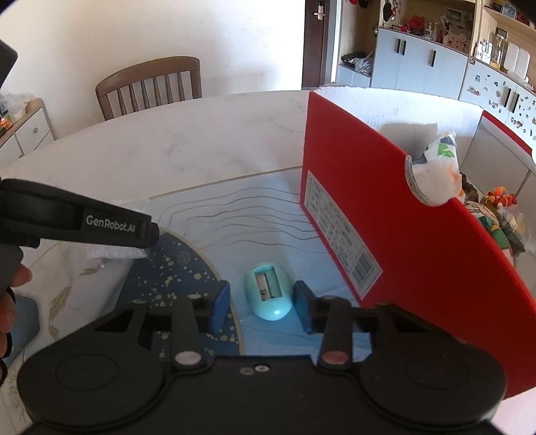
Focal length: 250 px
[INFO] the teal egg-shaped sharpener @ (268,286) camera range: 13.8 centimeters.
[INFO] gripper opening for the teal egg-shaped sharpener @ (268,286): 2.8 centimeters.
